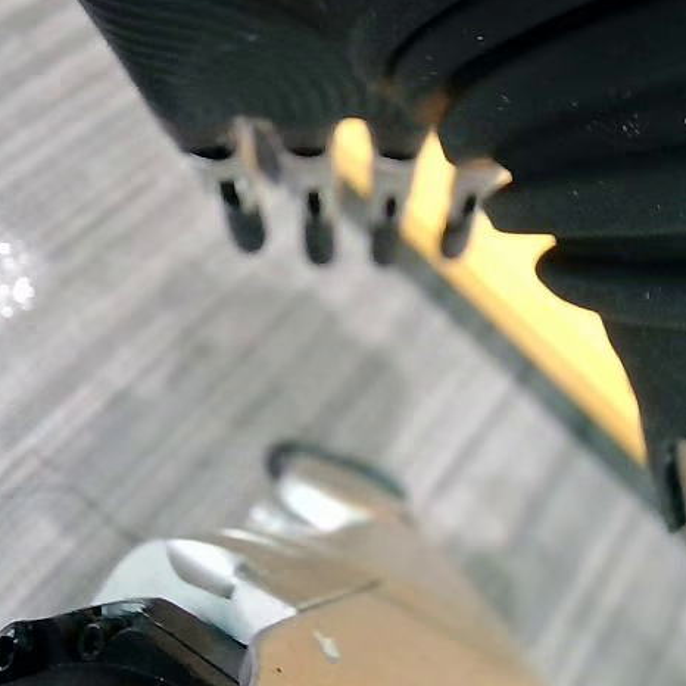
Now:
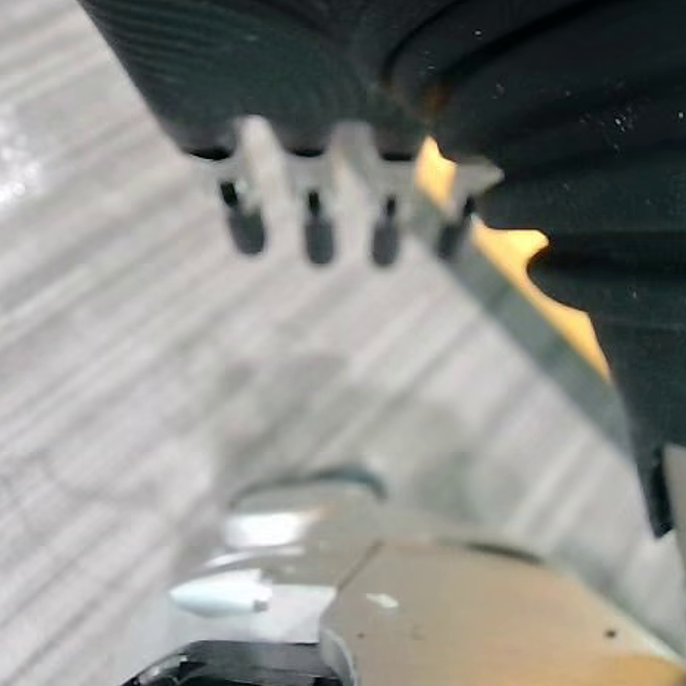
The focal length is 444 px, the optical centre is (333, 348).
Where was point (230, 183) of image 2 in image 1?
on the gripper
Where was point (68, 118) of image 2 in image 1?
[44, 205]
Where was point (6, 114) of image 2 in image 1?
out of view
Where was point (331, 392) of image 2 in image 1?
[366, 494]
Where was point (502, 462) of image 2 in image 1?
[546, 549]
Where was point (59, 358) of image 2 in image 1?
[71, 494]
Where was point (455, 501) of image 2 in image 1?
[502, 597]
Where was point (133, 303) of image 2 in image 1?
[144, 420]
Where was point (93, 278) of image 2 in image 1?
[97, 396]
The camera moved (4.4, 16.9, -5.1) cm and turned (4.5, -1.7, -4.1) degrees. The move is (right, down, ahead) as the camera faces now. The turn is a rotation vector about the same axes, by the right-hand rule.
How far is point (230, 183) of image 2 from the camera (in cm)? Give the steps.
Match in image 1: it moves with the camera, so can't triangulate
Estimated depth ~ 12.7 cm
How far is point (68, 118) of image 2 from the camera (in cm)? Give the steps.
Match in image 1: (44, 205)
Lens distortion: small
Without the rotation = (44, 205) rotated by (-4.5, 1.7, 4.1) degrees = (78, 226)
Disparity in y = 226 - 118 = 108 px
Pixels from centre = 226 - 348 = -122 px
Depth = (focal length * move down - pixels from centre * move ahead) / disparity = (444 * 16.9 - (-122) * (-5.1)) / 108 = (7503.6 - 622.2) / 108 = 6881.4 / 108 = 63.7 cm
